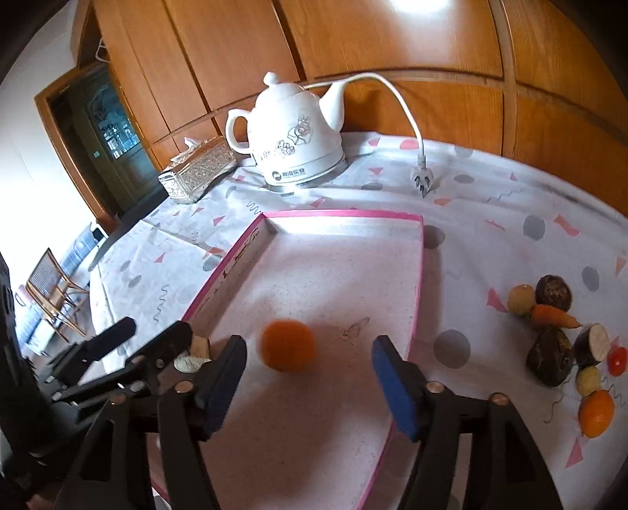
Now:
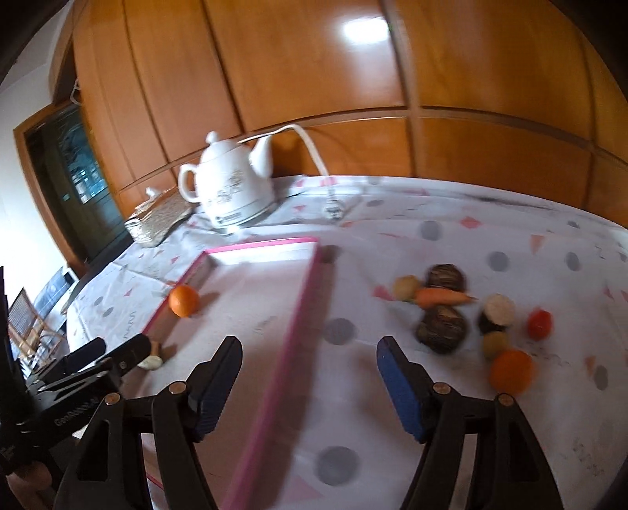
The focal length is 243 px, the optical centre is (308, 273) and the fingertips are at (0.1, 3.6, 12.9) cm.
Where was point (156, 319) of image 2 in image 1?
[199, 301]
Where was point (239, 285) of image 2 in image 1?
[310, 265]
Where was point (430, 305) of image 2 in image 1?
[546, 326]
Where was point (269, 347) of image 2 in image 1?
[362, 361]
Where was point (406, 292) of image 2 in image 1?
[524, 306]
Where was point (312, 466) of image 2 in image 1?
out of view
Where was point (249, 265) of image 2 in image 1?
[322, 238]
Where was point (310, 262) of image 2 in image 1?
[418, 247]
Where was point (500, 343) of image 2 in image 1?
[593, 379]
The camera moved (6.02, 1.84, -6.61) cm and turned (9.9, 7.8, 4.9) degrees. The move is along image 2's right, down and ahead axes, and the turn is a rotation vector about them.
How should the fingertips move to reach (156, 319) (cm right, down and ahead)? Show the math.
In image 1: (199, 301)
Lens distortion: too large to triangulate
Estimated depth ≈ 25.4 cm
Right of the camera ≈ -19.0 cm
Down from the camera ≈ 5.7 cm
Offset = (right, down, depth) - fingertips = (-19.0, 5.7, 25.4) - (0.1, 3.6, 12.9) = (-19.1, 2.1, 12.5) cm
Would closing now pinch that exact spot? no
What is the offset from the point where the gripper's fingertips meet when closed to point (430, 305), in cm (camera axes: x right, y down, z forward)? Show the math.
In image 1: (546, 326)
Lens distortion: too large to triangulate
Estimated depth ≈ 19.7 cm
Right of the camera ≈ 10.9 cm
Down from the camera ≈ 2.8 cm
Offset = (right, down, depth) - fingertips = (10.9, 2.8, 19.7) - (0.1, 3.6, 12.9) = (10.8, -0.8, 6.8) cm
Would closing now pinch that exact spot? no
